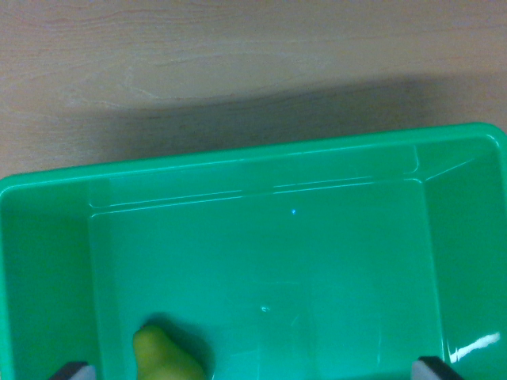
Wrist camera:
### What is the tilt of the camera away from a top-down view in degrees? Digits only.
3

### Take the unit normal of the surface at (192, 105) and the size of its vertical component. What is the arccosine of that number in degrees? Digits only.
0

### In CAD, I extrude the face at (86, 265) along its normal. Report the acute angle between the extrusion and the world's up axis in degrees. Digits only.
77

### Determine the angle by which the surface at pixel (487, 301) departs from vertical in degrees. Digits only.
11

